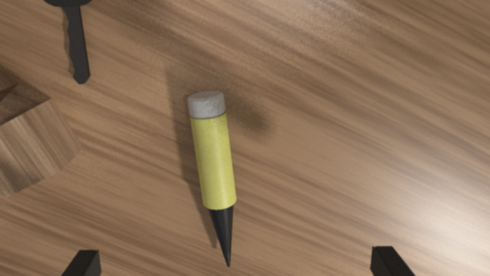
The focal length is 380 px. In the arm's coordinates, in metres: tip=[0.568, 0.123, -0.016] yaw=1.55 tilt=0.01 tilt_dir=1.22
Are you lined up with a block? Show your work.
Block: pixel (27, 148)
Going straight down, the gripper lands at: (232, 209)
Offset right in the picture ≈ -0.080 m
Offset up in the picture ≈ 0.037 m
Picture right, in the arm's axes = (cos(yaw), sin(yaw)) = (cos(1.55), sin(1.55)) = (0.021, 1.000)
Picture up, in the arm's axes = (-sin(yaw), cos(yaw)) = (-1.000, 0.021)
Move = offset right × picture right + offset up × picture up = -0.080 × (0.021, 1.000) + 0.037 × (-1.000, 0.021) = (-0.039, -0.079) m
Target = tip + move = (0.568, 0.123) + (-0.039, -0.079) = (0.529, 0.044) m
Length of the move = √((-0.039)² + (-0.079)²) = 0.088 m
Lined up (within 0.02 m)? 0.088 ≥ 0.02, so no
